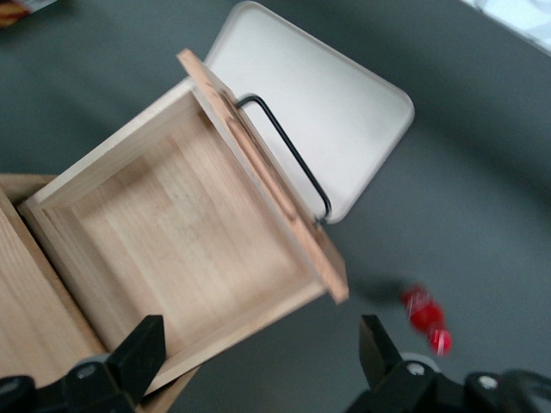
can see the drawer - yep
